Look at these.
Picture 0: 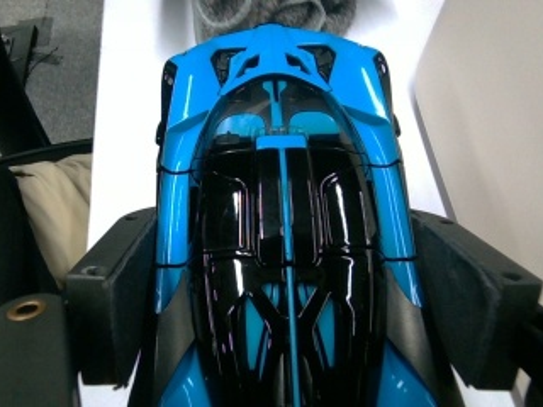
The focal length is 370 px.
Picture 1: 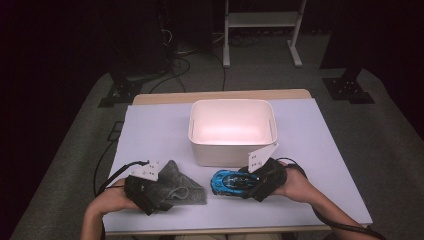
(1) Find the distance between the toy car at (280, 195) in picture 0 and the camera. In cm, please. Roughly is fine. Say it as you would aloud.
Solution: eight centimetres
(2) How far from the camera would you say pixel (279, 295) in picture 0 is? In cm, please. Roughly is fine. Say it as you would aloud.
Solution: eight centimetres
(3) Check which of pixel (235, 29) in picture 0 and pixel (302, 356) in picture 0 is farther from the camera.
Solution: pixel (235, 29) in picture 0
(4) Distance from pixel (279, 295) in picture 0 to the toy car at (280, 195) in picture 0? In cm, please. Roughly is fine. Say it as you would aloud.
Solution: two centimetres
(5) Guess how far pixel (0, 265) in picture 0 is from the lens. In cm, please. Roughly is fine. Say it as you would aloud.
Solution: twenty-three centimetres
